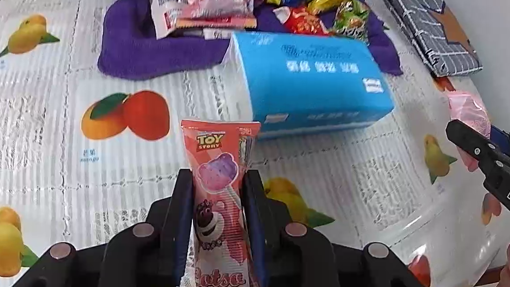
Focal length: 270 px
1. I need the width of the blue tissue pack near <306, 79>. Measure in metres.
0.092
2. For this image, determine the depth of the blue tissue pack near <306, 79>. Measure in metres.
0.221
